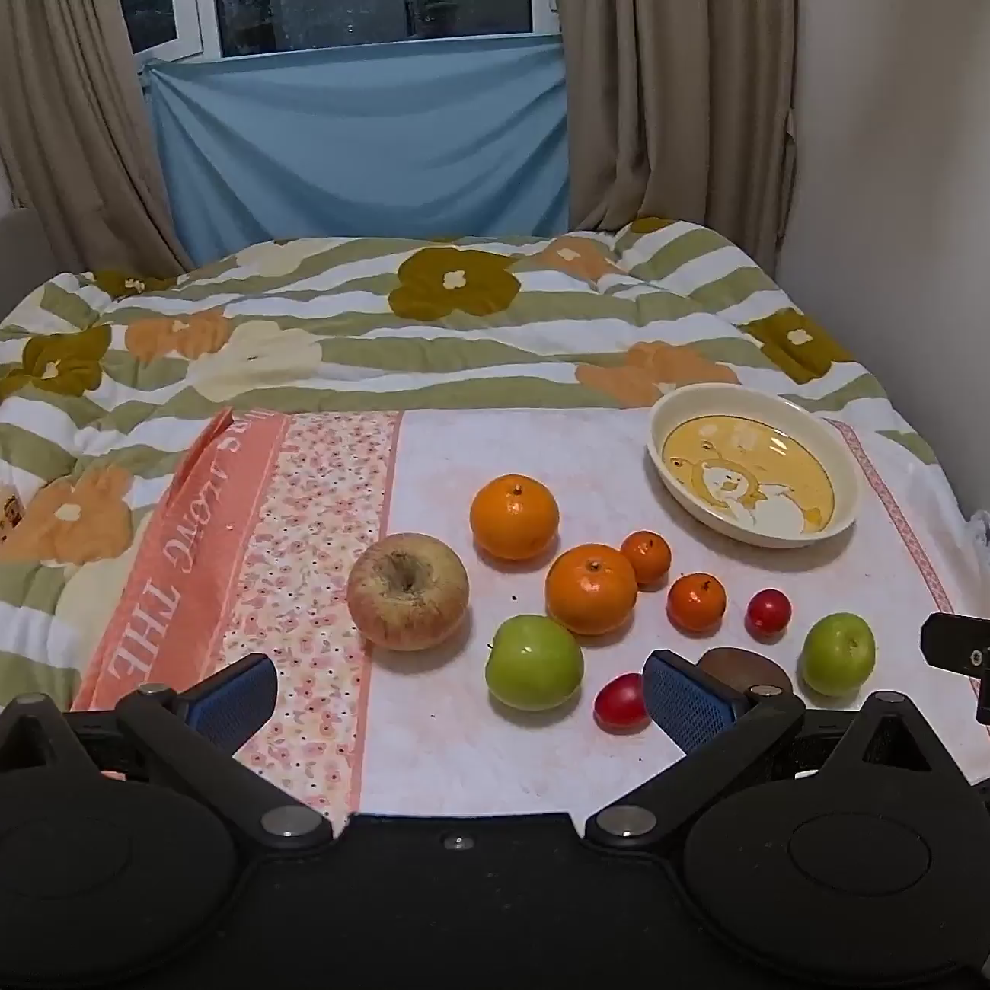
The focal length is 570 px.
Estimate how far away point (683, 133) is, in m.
1.050
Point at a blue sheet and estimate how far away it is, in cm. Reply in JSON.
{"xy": [407, 138], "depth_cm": 128.5}
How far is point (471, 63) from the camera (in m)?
1.133
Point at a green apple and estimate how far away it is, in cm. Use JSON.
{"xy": [534, 668], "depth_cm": 29.7}
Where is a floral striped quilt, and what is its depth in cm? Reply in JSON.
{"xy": [111, 369], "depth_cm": 92.1}
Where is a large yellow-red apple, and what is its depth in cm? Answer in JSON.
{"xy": [407, 586], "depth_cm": 32.5}
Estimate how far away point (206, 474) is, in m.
0.452
